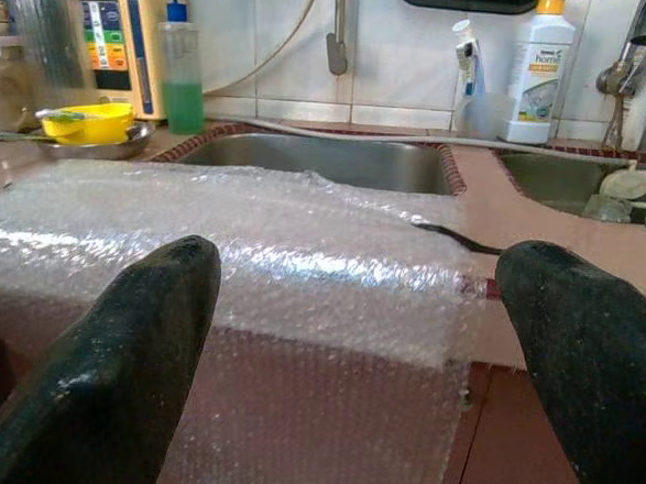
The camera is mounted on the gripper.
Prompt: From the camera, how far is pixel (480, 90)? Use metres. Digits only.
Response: 0.696

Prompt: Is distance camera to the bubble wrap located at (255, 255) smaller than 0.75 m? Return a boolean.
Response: true

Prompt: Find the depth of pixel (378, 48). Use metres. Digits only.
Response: 0.786

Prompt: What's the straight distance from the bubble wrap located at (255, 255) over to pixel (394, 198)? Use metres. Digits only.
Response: 0.163

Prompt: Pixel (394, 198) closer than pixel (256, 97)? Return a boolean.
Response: true

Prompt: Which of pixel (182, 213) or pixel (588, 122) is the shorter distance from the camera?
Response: pixel (182, 213)

